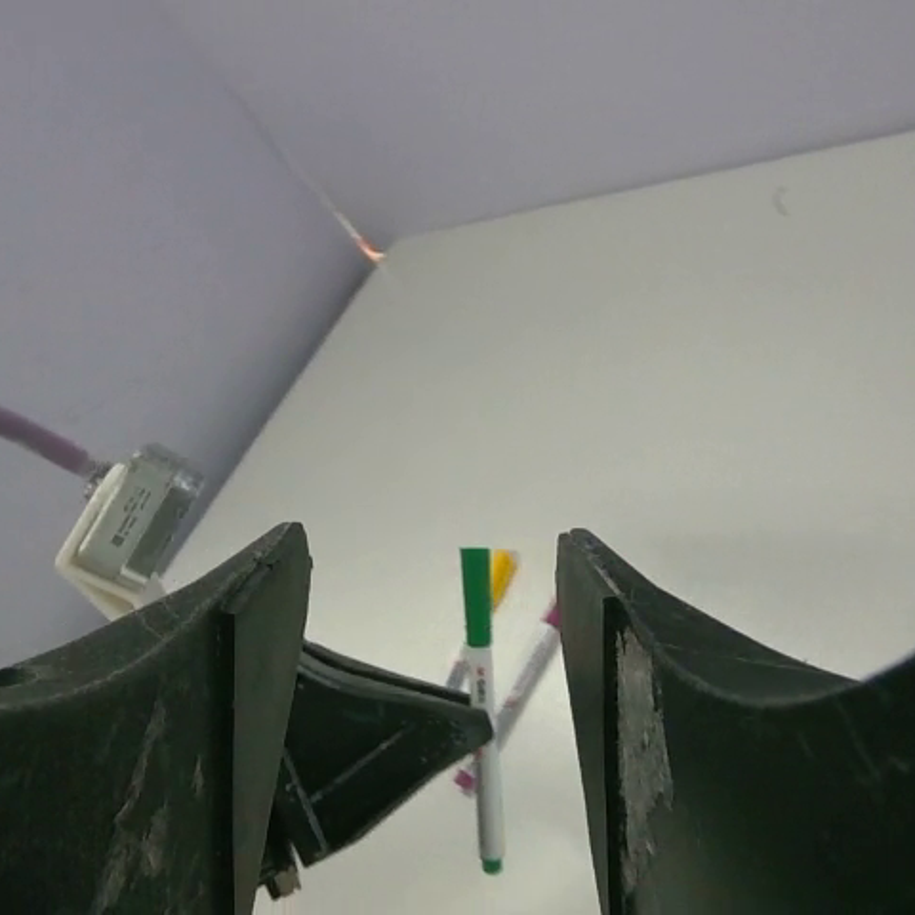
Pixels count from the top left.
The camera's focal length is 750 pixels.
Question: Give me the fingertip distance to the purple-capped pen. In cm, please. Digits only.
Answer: 29.9

